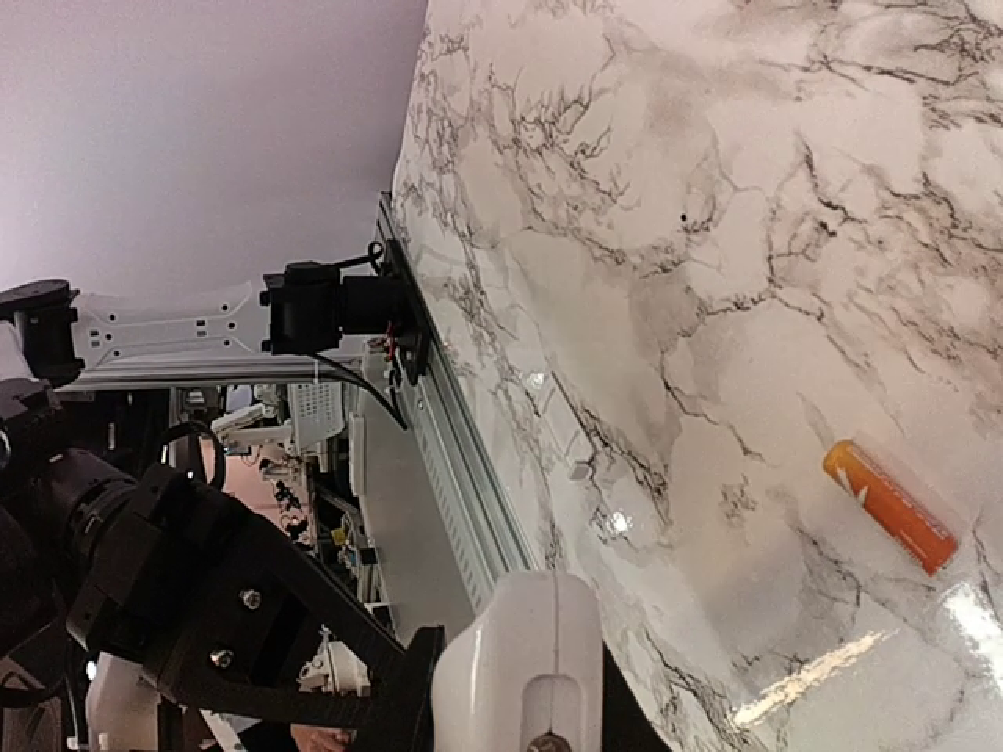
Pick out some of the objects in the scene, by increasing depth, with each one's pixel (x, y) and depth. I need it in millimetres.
- orange battery: [853, 469], 112 mm
- white plastic basket: [317, 409], 1094 mm

